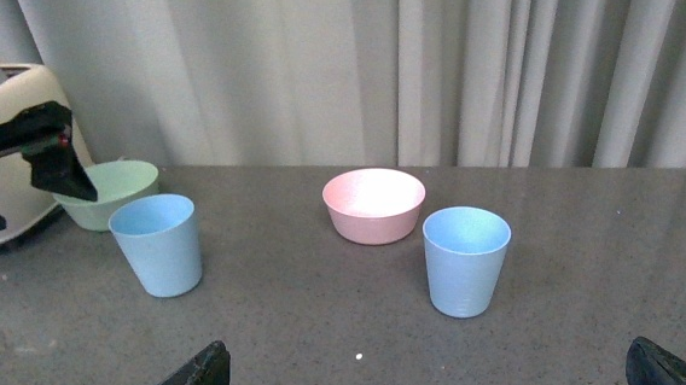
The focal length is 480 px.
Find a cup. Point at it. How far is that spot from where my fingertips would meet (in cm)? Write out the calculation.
Where the fingertips would meet: at (424, 352), depth ≈ 10.0 cm
Cup: at (465, 238), depth ≈ 46.3 cm
Forward = object depth − fingertip depth = 46.3 − 10.0 = 36.3 cm
Right of the fingertips ≈ 6.8 cm
Down from the fingertips ≈ -2.9 cm
Distance = √(forward² + right² + down²) = √(36.3² + 6.8² + (-2.9)²) = 37.0 cm
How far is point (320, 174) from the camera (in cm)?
71.1
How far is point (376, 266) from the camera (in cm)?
51.6
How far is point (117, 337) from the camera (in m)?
0.429
